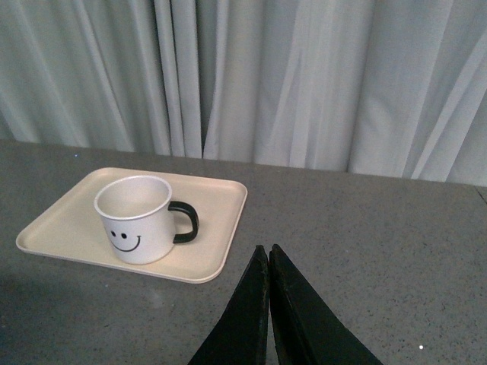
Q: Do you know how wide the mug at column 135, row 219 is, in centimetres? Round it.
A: The mug at column 135, row 219: about 9 centimetres.
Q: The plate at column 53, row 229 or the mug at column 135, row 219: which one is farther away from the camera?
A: The plate.
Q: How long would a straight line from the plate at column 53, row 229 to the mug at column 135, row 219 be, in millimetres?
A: Roughly 211 millimetres.
